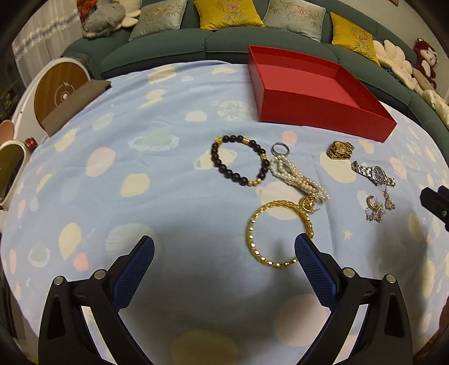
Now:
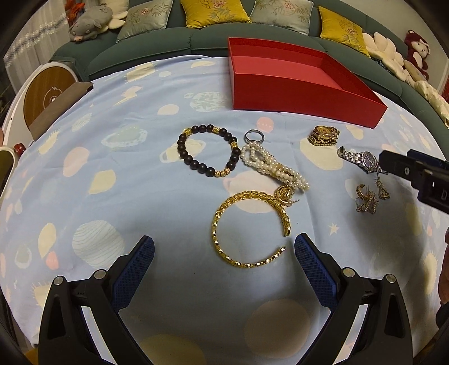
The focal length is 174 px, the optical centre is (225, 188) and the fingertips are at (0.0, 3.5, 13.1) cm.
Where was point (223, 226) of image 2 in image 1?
[257, 230]
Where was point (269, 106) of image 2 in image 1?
[292, 120]
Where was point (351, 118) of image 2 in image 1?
[364, 132]
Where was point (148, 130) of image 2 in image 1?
[179, 137]
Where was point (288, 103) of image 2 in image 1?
[309, 118]
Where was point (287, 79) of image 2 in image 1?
[311, 97]
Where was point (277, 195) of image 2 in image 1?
[301, 204]
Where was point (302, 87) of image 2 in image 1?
[324, 104]
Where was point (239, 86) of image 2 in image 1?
[268, 101]
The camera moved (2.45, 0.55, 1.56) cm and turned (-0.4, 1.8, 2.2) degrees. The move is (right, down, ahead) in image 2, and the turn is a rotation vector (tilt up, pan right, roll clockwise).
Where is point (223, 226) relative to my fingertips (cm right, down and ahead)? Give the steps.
In image 1: (257, 230)
Lens distortion: small
Corrected for the turn = (257, 230) rotated by (0.4, -1.8, -2.2) degrees = (253, 227)
Shift in x = 253 − 223 = 30 px
Pixels from centre = 253 − 225 = 28 px
Depth = (focal length × move right − pixels from centre × move ahead) / shift = (174 × 2.45 − 28 × 1.56) / 30 = (426.3 − 43.68) / 30 = 382.62 / 30 = 12.8 cm
Right of the camera = (x − centre x) × depth / focal length = (223 − 225) × 12.8 / 174 = -0.1 cm
Down from the camera = (y − centre y) × depth / focal length = (226 − 188) × 12.8 / 174 = 2.8 cm
Offset = (right, down, depth) − fingertips = (-0.1, 2.8, 12.8) − (0.0, 3.5, 13.1) = (-0.1, -0.7, -0.3) cm
Between the fingers? yes
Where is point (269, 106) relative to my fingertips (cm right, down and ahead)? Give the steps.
In image 1: (292, 120)
Lens distortion: too large to triangulate
Depth ≈ 18.8 cm
Right of the camera ≈ 5.2 cm
Down from the camera ≈ -9.9 cm
Offset = (right, down, depth) − fingertips = (5.2, -9.9, 18.8) − (0.0, 3.5, 13.1) = (5.2, -13.4, 5.7) cm
Between the fingers? no
